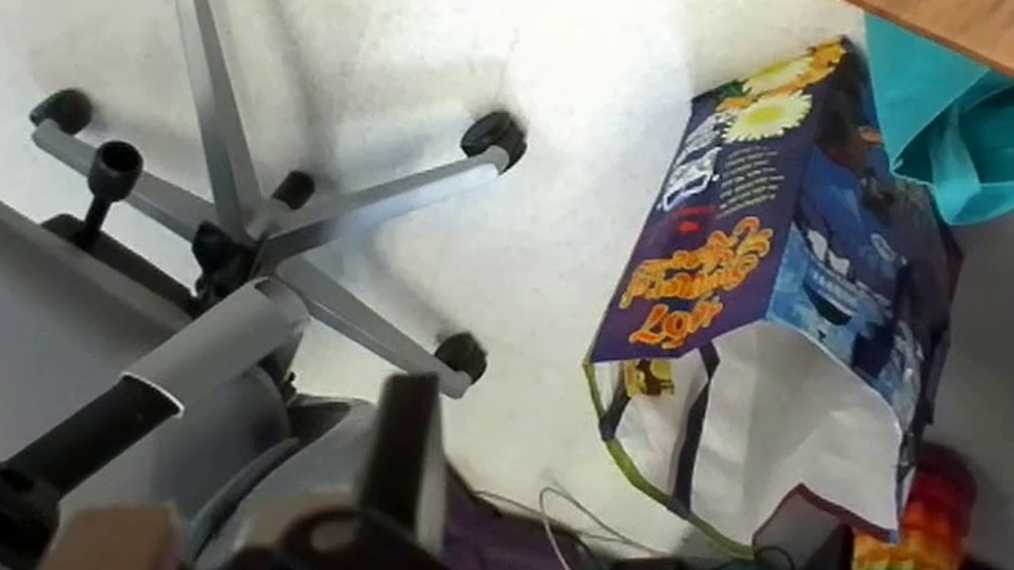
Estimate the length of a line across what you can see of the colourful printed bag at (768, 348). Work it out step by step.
Actual span ~ 49.2 cm
Endpoints: (715, 537), (853, 48)
Span in the image = sqrt((853 - 715)**2 + (537 - 48)**2) = 508 px
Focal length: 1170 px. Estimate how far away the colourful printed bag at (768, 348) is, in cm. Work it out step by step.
Distance from the camera = focal length * actual span / span in the image = 1170 * 49.2 / 508 = 113.3 cm
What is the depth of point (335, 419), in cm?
119.4
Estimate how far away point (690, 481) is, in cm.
113.3
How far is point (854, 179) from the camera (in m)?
1.032
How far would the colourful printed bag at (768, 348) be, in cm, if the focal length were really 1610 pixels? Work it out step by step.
Distance from the camera = focal length * actual span / span in the image = 1610 * 49.2 / 508 = 155.9 cm
